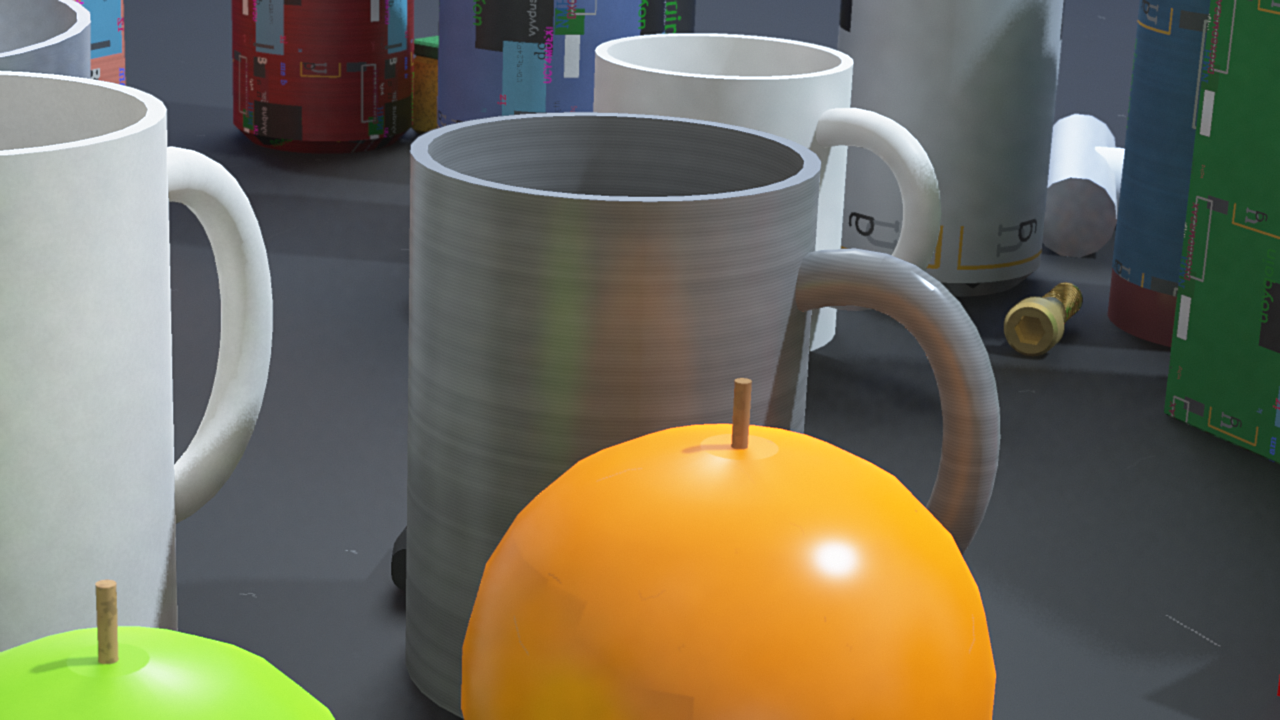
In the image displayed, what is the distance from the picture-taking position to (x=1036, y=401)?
604 mm

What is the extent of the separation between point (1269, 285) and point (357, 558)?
233mm

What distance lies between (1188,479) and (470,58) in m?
0.262

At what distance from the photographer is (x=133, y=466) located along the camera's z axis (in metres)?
0.385

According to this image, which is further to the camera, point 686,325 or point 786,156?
point 786,156

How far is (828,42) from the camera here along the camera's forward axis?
1145mm

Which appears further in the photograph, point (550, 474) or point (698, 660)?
point (550, 474)

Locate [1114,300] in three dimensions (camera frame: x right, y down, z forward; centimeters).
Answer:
(14.0, -1.8, 67.7)

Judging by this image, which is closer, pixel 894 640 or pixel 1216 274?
pixel 894 640

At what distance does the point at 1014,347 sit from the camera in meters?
0.644

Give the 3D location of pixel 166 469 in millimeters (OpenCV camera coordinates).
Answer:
(-82, 19, 398)

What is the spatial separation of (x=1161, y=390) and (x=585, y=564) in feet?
1.088

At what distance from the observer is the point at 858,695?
31.2 centimetres

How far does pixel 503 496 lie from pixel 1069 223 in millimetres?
395

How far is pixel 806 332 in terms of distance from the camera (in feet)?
1.350

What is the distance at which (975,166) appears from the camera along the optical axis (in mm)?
682

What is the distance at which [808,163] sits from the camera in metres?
0.410

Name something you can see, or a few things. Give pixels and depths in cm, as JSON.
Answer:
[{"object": "mug", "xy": [108, 352], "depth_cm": 37.4}]
